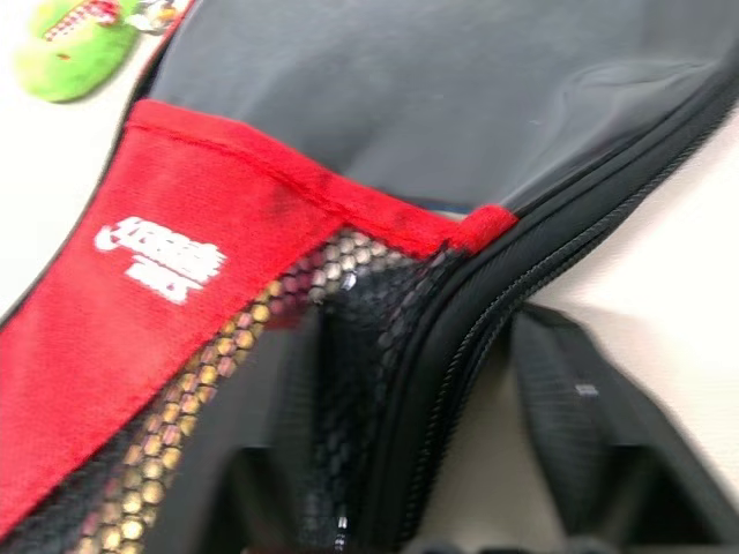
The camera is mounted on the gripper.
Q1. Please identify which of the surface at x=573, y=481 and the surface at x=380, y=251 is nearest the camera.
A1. The surface at x=573, y=481

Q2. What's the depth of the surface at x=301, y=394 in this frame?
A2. 0.076 metres

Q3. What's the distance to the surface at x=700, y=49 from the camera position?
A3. 0.101 metres

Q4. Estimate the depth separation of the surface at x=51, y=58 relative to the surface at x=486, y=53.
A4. 0.089 metres

